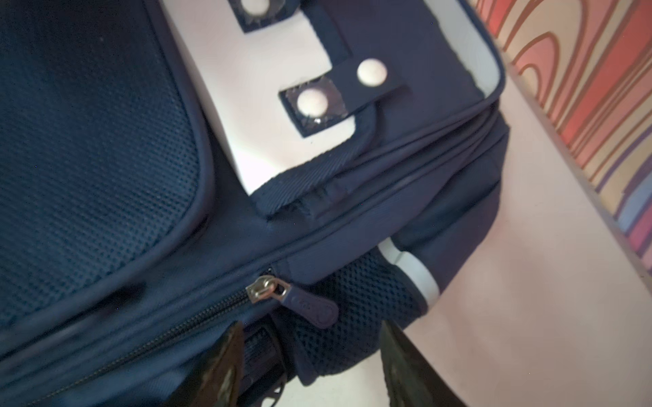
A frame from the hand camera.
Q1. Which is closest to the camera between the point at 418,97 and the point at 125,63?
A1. point at 125,63

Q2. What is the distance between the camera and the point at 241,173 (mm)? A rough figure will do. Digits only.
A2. 95

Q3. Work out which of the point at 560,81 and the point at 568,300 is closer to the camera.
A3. point at 568,300

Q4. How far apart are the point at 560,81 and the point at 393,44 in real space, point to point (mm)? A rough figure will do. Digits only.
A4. 234

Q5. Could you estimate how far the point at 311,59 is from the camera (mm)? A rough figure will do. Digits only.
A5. 112

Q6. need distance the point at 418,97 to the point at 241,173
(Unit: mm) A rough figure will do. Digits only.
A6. 100

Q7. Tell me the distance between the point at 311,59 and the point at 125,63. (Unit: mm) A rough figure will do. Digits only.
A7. 80

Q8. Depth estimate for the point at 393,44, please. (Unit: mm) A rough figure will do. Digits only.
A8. 129

